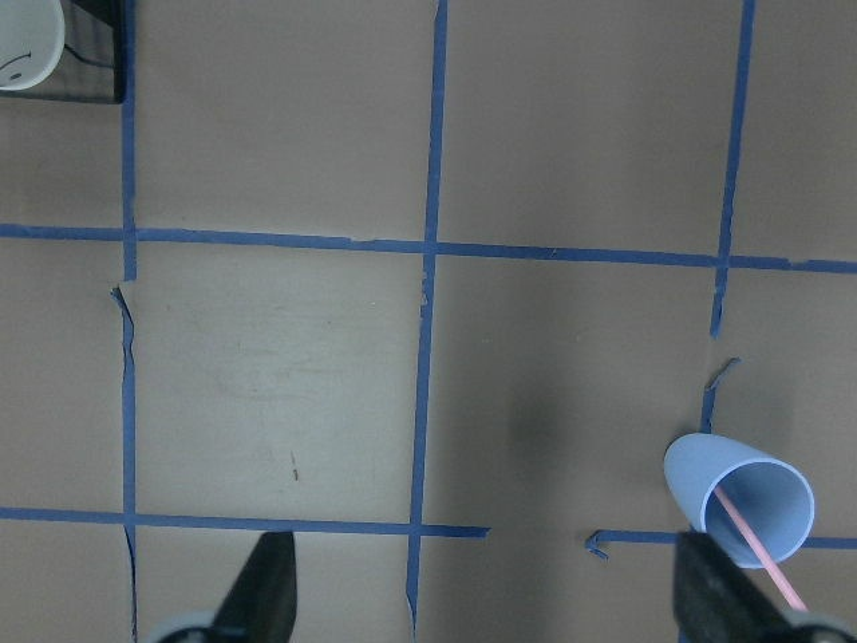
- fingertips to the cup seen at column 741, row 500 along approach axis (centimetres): 33
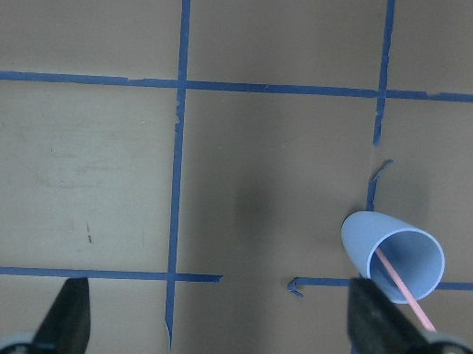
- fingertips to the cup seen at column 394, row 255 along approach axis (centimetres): 33
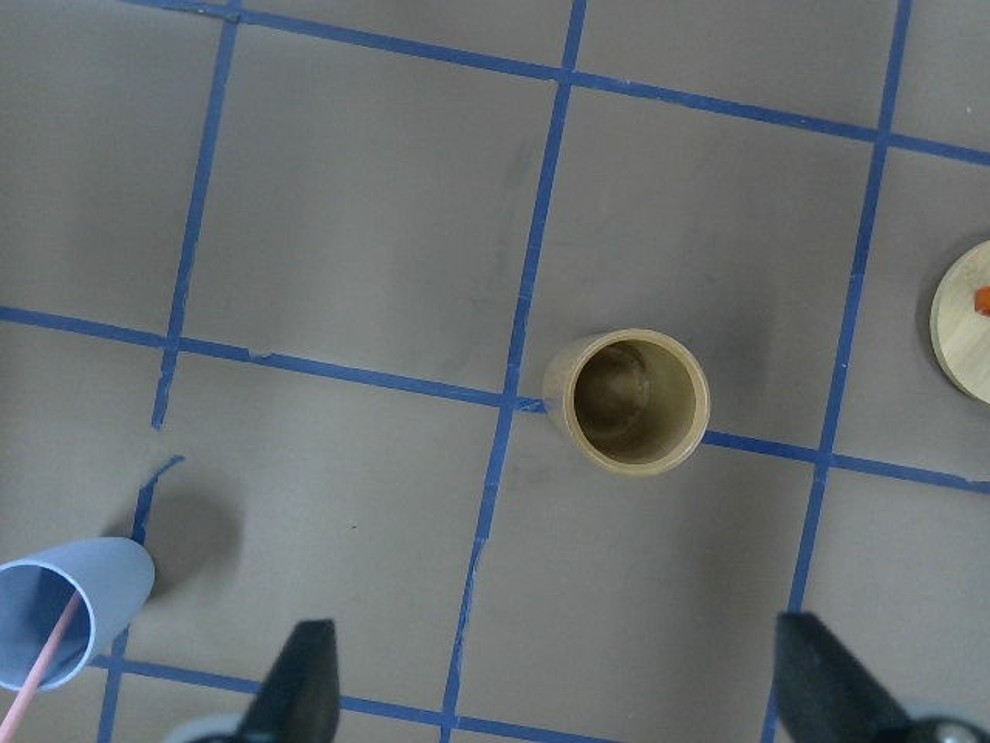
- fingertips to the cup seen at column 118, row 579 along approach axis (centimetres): 29
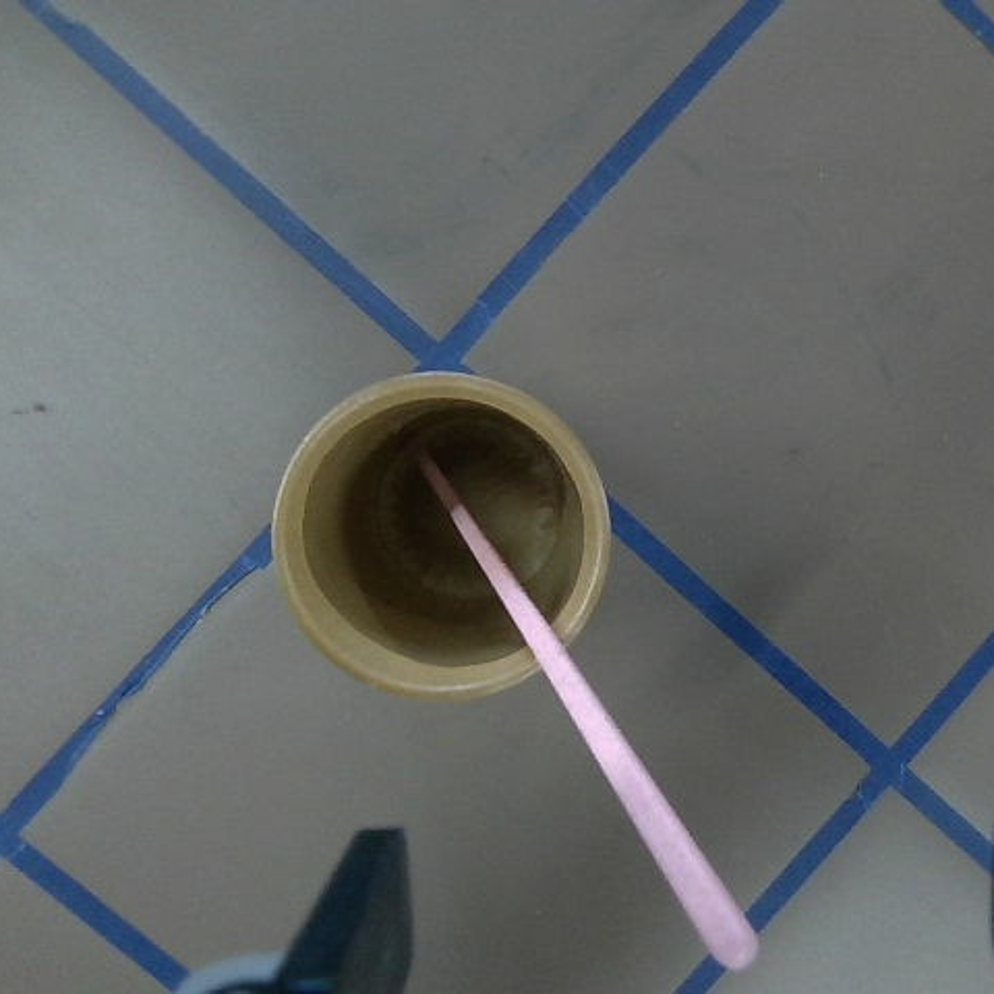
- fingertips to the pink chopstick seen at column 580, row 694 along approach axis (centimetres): 6
